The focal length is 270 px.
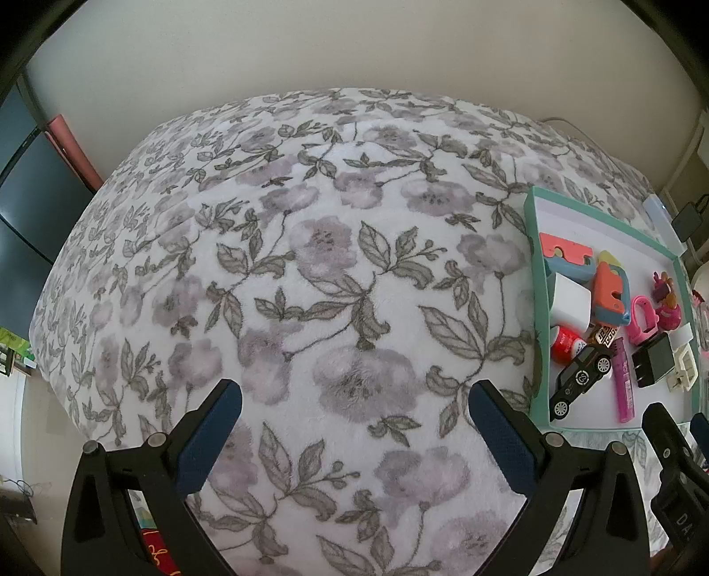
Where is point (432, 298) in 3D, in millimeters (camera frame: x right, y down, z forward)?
(63, -5, 212)

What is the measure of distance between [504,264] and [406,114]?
0.919 feet

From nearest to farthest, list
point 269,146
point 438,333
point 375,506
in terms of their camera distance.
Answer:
point 375,506
point 438,333
point 269,146

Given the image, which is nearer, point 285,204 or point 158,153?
point 285,204

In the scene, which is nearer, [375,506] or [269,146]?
[375,506]

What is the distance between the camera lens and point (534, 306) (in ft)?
0.65

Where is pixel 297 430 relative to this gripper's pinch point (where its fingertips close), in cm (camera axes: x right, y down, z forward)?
(-4.1, 5.6, 5.0)

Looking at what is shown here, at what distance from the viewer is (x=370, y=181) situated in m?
0.27

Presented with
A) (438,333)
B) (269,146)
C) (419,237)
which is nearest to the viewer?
(438,333)

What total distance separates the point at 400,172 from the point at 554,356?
0.786 feet

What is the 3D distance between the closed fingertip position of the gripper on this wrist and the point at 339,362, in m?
0.07

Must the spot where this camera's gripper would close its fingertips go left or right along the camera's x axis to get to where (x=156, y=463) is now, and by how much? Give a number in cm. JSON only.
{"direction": "left", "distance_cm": 5.4}

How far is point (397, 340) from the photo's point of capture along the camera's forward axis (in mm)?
202

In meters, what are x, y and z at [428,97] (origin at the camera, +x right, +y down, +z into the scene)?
(0.130, -0.357, 0.356)

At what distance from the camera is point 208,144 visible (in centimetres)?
37.3

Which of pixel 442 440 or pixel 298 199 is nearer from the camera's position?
pixel 442 440

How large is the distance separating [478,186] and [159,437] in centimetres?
32.9

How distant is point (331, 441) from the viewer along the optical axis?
0.17 m

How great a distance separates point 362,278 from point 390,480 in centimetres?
16.0

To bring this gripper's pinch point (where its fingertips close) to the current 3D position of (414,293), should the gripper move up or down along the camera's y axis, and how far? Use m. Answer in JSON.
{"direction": "up", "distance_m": 0.044}

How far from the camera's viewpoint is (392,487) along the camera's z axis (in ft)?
0.52

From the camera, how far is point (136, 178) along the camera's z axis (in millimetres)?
383

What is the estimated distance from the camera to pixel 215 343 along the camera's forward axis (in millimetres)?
215

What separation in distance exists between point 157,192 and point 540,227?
540 mm

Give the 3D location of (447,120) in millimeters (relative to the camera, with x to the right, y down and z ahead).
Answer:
(139, -273, 319)

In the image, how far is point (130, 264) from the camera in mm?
274
